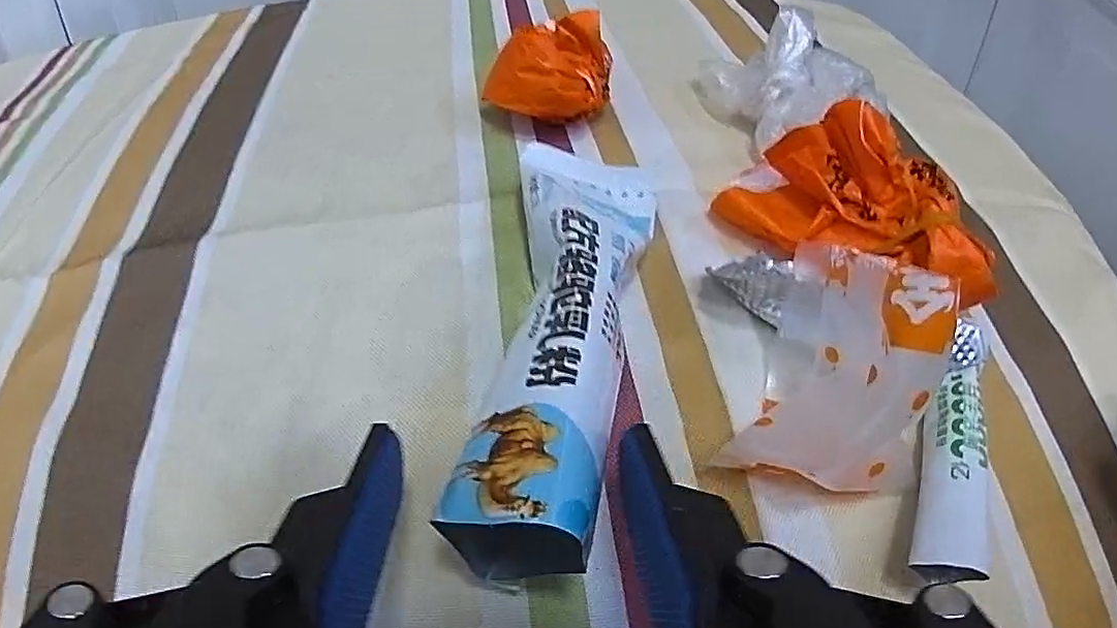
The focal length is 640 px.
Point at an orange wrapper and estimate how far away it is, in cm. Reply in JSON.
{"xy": [548, 72], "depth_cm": 21.3}
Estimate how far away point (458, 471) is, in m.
0.112
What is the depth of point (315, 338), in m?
0.167
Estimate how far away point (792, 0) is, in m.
0.351
